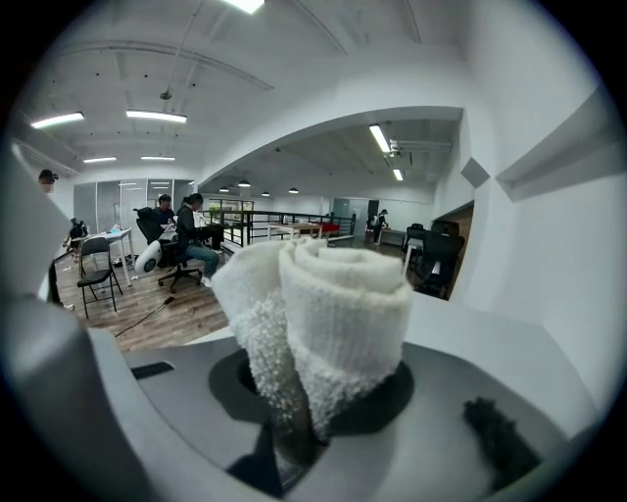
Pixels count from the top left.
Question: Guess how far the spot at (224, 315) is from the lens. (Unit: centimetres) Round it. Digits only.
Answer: 132

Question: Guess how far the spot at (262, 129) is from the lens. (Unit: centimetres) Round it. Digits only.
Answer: 212

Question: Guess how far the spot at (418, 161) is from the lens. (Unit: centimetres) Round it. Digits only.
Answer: 350

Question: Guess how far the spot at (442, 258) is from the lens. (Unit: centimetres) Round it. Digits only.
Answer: 147

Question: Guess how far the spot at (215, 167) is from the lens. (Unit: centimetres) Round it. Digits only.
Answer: 360

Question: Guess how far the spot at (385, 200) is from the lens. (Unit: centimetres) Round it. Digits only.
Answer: 519

